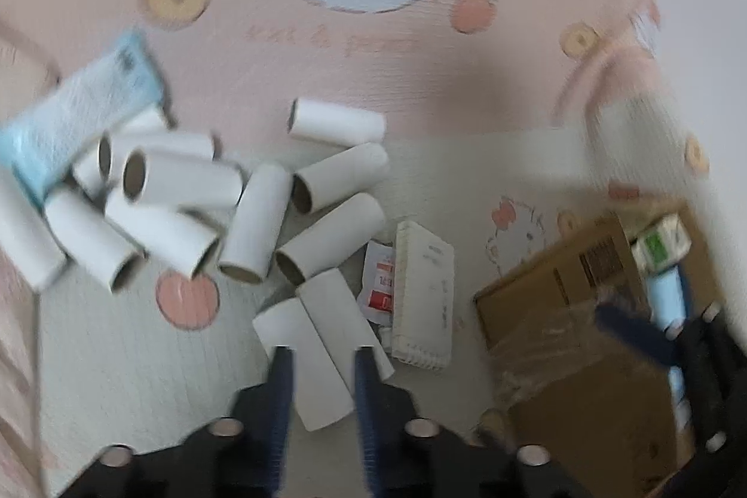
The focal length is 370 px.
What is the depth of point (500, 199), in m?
0.455
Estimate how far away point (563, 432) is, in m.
0.267
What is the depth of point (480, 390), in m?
0.348
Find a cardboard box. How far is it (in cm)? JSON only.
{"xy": [603, 420], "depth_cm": 22.3}
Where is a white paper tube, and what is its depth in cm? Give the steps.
Position in the image: (321, 399)
Endpoints: (273, 306), (333, 422)
Span in pixels = sqrt((333 - 273)**2 + (422 - 306)**2) = 131 px
Actual span ~ 10.4 cm
Depth = focal length * actual span / span in pixels = 370 * 10.4 / 131 = 29.4 cm
